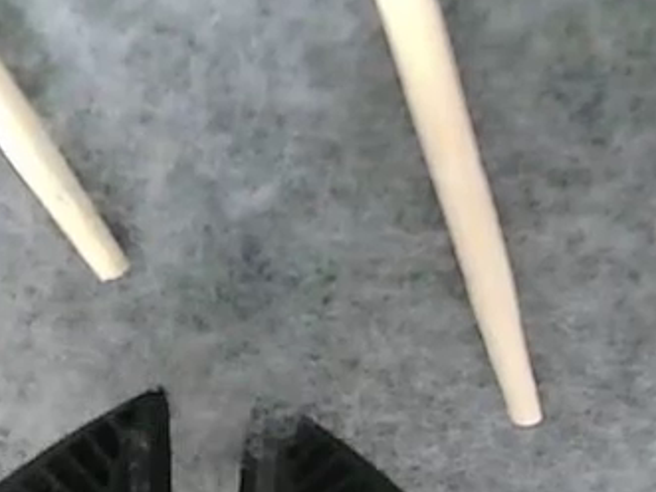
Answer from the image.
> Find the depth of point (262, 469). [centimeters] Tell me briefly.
Looking through the camera, point (262, 469) is about 12.5 cm away.
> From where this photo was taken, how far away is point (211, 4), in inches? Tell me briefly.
The camera is separated from point (211, 4) by 3.8 in.
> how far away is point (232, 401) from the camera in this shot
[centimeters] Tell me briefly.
From where the picture was taken, point (232, 401) is about 12.6 cm away.
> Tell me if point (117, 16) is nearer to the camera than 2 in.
No
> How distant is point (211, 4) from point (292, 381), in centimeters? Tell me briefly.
Point (292, 381) and point (211, 4) sit about 5.3 cm from each other.
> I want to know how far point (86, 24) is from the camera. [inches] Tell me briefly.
In this image, the depth of point (86, 24) is roughly 3.9 in.
